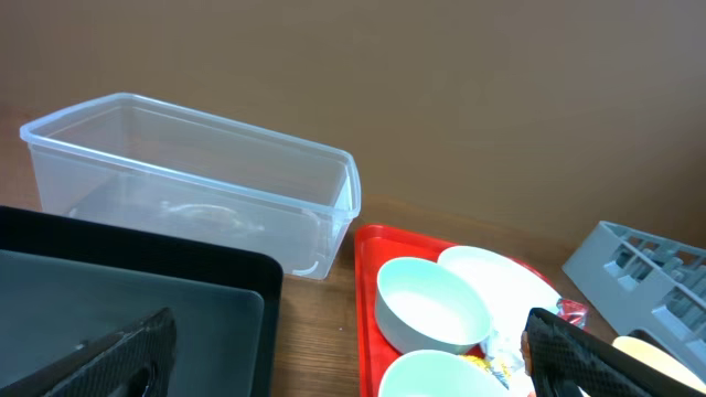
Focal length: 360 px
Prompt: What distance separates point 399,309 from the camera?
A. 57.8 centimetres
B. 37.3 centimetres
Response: B

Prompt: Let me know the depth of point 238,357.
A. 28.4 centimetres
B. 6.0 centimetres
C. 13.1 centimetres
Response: A

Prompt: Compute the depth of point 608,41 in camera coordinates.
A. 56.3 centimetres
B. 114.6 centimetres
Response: A

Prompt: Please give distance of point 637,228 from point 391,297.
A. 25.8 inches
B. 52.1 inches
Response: A

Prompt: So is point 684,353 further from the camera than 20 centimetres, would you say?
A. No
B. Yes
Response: B

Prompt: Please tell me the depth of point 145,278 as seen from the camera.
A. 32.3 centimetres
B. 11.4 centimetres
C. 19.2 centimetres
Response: A

